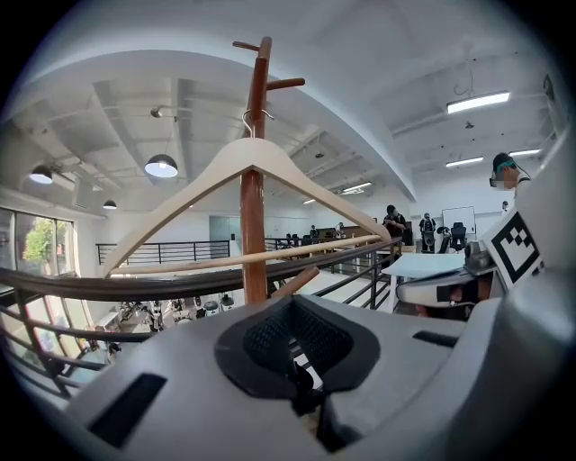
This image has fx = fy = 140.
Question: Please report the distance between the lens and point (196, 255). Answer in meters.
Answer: 4.964

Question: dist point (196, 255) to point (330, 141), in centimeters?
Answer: 627.9

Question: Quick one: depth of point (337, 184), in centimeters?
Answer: 544.8

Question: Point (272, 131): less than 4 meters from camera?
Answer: Yes.

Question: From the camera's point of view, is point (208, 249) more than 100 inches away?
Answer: Yes.

